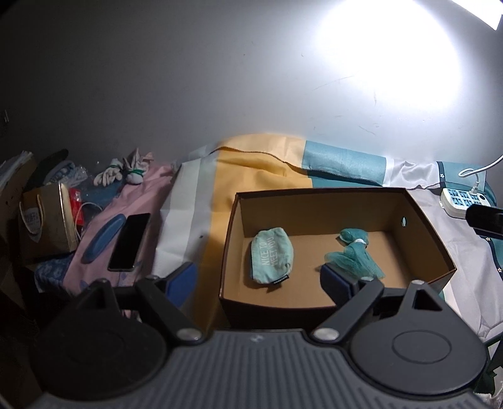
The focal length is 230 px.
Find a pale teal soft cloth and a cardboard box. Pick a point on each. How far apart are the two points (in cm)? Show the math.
Pale teal soft cloth: pixel (271, 246), depth ≈ 41.2 cm
Cardboard box: pixel (313, 216), depth ≈ 42.8 cm
Offset in the image plane ≈ 9.5 cm
Depth offset = 42.8 - 41.2 = 1.6 cm
Total distance = √(offset in the image plane² + depth offset²) = √(9.5² + 1.6²) = 9.6 cm
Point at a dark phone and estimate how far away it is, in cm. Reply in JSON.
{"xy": [123, 259], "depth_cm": 44.7}
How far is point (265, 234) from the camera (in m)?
0.433
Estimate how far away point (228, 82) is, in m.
0.538
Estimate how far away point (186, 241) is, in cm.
43.1
